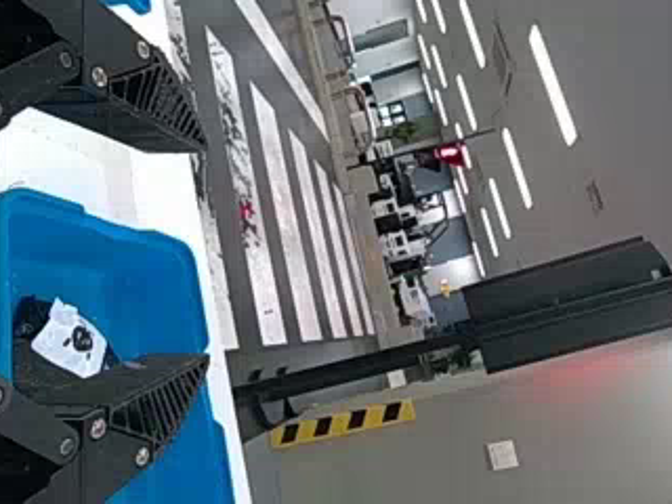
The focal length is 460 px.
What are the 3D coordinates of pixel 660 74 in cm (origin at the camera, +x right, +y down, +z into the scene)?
(201.3, -110.4, 268.1)

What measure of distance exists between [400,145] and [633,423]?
18.426 feet

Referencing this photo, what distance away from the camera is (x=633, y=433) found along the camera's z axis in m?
2.053

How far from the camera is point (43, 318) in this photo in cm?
37.3

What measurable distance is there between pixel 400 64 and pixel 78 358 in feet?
24.985

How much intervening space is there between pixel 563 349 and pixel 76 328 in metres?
1.670

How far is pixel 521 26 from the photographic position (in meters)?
4.704

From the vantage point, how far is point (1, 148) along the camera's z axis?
0.418 metres

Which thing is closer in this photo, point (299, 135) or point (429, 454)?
point (429, 454)

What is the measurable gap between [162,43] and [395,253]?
6.959 meters

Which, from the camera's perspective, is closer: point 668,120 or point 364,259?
point 668,120

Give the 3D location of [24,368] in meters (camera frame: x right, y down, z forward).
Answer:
(-0.232, 0.087, 0.353)

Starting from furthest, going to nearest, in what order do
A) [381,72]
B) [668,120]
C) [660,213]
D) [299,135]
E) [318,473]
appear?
1. [381,72]
2. [299,135]
3. [660,213]
4. [668,120]
5. [318,473]

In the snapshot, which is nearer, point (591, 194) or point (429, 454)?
point (429, 454)

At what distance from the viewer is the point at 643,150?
3.090 metres

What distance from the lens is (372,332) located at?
657.6 centimetres

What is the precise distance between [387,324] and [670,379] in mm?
5353

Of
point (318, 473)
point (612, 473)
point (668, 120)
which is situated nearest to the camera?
point (612, 473)

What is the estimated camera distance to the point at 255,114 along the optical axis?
377.7 centimetres

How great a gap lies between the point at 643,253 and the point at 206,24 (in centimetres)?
309.6

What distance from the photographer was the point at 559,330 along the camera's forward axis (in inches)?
63.40

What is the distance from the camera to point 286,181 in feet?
13.730

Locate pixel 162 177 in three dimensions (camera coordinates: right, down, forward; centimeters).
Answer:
(-24.6, -10.7, 66.6)
